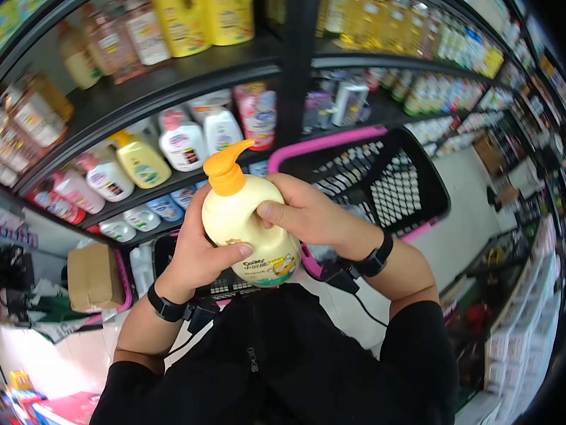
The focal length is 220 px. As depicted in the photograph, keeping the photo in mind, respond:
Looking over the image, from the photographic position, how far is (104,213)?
1.971ft

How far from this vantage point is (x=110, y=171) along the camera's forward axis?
1.531 ft

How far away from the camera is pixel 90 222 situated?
0.59m

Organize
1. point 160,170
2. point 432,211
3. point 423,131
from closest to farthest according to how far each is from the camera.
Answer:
point 160,170
point 432,211
point 423,131

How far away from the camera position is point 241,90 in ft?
1.70

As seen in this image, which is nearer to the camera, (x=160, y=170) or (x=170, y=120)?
(x=170, y=120)

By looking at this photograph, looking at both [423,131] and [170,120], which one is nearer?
[170,120]

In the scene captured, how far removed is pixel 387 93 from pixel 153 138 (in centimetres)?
98.8

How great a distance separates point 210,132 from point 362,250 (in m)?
0.48

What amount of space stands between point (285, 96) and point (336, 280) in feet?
1.50

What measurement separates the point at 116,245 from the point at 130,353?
2.696ft

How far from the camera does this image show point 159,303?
0.824 ft

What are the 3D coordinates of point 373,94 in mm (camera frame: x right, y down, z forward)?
(440, -545, 853)

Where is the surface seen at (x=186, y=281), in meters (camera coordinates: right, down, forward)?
(-0.122, 0.090, 0.251)

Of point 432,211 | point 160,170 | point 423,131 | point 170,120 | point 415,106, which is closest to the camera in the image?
point 170,120

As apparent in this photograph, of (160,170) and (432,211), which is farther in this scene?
(432,211)

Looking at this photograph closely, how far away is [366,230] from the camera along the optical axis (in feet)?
0.86

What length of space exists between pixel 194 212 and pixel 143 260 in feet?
2.88

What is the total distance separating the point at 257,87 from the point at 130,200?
22.35 inches

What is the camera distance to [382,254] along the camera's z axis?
273 millimetres

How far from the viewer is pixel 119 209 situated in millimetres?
631

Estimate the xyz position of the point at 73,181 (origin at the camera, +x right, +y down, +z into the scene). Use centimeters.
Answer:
(-61.2, -9.1, 41.2)

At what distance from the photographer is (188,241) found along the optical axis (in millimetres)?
248
